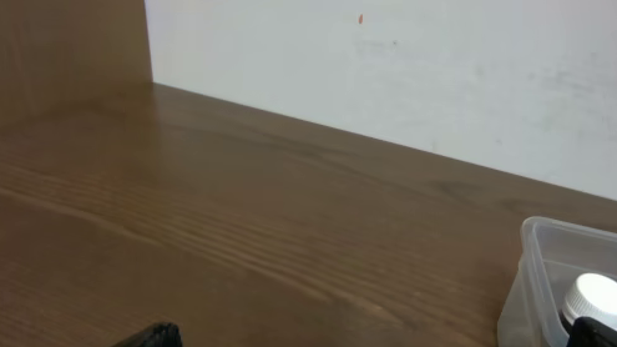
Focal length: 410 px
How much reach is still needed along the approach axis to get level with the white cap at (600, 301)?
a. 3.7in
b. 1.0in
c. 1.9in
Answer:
a
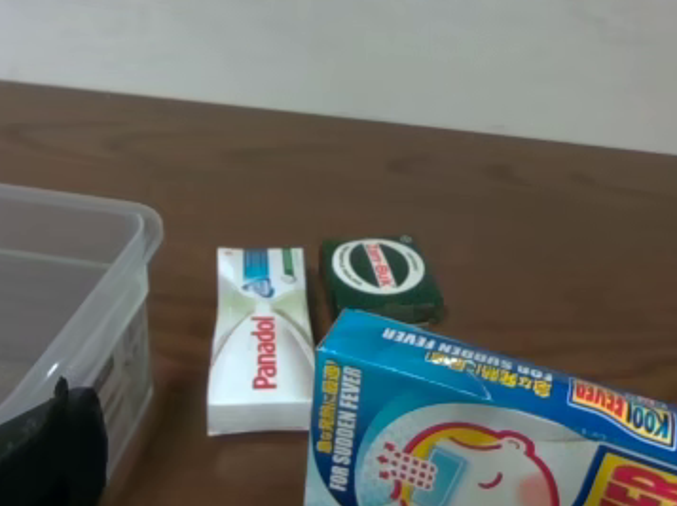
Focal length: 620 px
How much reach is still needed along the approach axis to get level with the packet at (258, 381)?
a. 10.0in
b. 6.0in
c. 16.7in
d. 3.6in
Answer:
b
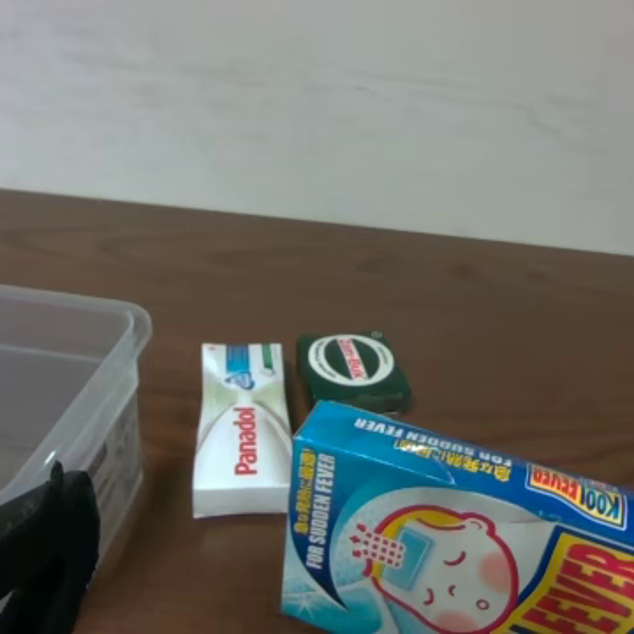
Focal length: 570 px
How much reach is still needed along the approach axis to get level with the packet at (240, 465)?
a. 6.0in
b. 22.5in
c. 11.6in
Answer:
a
